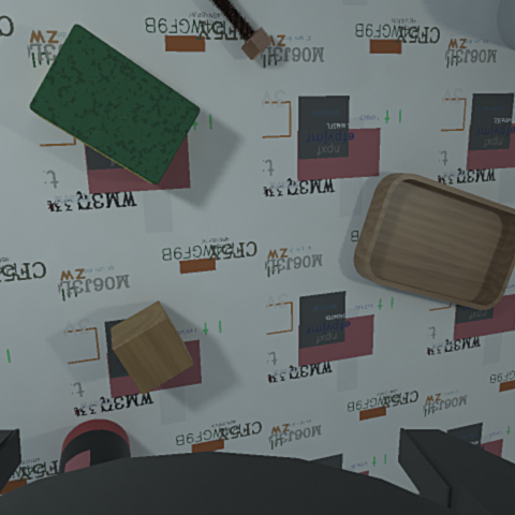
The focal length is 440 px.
How far back from the lens is the block seen at (150, 348)?
[A] 30.3 centimetres
[B] 63.5 centimetres
A

Is the block seen at (150, 348) leftwards compared to the claw?
[A] No
[B] Yes
B

Compute the left/right, up/down and forward/back components of the move to the tray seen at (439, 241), in the hand frame.
[A] right 20.5 centimetres, up 1.0 centimetres and forward 30.1 centimetres
[B] left 20.5 centimetres, up 1.0 centimetres and forward 30.1 centimetres
A

What planar nudge makes the fingers point straight at the bolt?
[A] right 2.5 centimetres and up 16.5 centimetres
[B] left 2.5 centimetres and up 16.5 centimetres
[C] right 2.5 centimetres and down 16.5 centimetres
[D] left 2.5 centimetres and down 16.5 centimetres
A

Gripper tips nearest to the sponge seen at (114, 105) or the point at (429, 207)?
[A] the point at (429, 207)
[B] the sponge seen at (114, 105)
B

